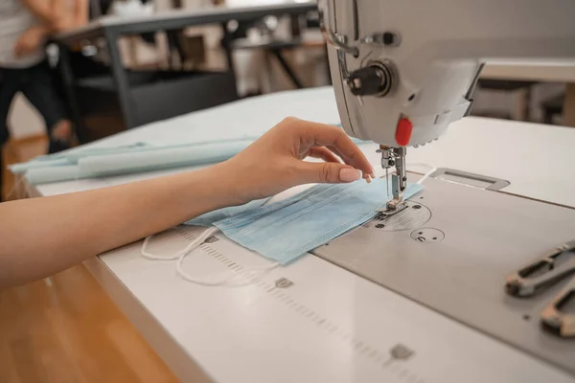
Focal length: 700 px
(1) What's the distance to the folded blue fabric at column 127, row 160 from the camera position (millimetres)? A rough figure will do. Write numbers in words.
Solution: seven hundred nineteen millimetres
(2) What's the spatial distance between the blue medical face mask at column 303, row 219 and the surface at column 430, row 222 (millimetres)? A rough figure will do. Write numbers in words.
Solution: one hundred three millimetres
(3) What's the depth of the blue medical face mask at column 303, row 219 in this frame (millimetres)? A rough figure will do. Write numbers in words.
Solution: five hundred seventy-eight millimetres
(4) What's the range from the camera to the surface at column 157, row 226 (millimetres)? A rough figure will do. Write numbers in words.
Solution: five hundred seventy-four millimetres
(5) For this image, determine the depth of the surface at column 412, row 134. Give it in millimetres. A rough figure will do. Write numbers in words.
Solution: five hundred forty-one millimetres
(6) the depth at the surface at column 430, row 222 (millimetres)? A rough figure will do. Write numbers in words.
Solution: five hundred fifty-four millimetres
